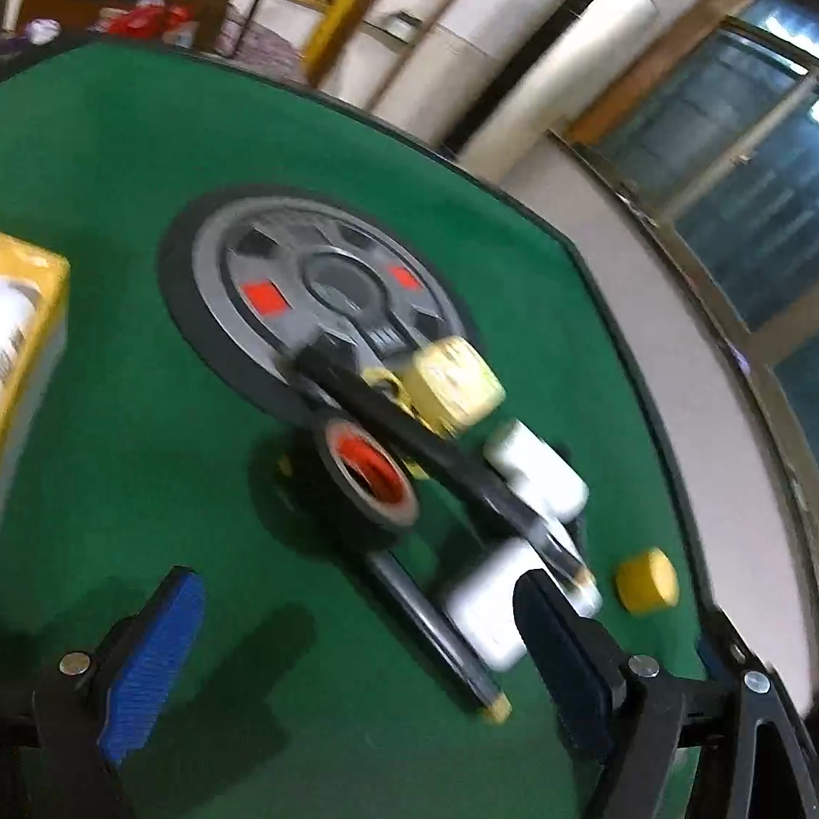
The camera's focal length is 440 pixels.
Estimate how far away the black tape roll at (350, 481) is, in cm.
17.5
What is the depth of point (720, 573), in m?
0.784
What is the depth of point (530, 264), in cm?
48.1
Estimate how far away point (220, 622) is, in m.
0.143
